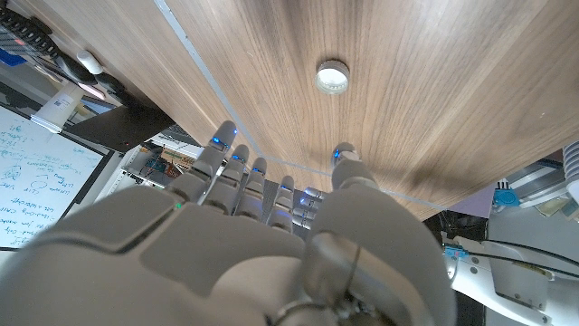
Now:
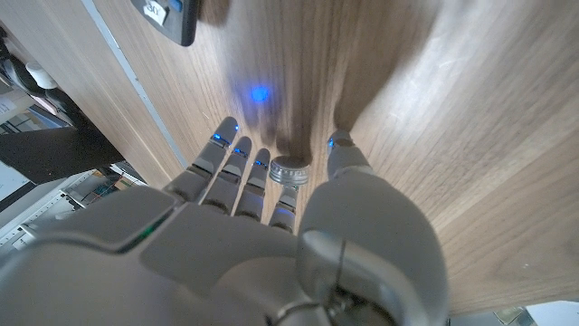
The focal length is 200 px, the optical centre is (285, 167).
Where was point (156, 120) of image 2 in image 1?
[204, 73]
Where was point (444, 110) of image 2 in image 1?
out of view
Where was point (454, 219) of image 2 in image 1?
[477, 88]
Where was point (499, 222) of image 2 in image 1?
[517, 78]
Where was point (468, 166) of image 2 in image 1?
[486, 31]
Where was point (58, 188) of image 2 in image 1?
[120, 166]
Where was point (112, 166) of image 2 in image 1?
[154, 139]
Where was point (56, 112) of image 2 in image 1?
[104, 97]
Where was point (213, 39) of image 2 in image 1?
out of view
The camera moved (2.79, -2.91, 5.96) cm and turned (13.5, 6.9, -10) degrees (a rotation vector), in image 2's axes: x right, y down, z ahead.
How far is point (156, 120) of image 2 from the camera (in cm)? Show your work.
Same point in image 1: (204, 73)
Lens distortion: small, but non-square pixels can throw off triangulation
Estimated depth ~ 28.9 cm
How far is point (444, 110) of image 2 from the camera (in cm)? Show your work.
Same point in image 1: out of view, so can't triangulate
Estimated depth ~ 11.4 cm
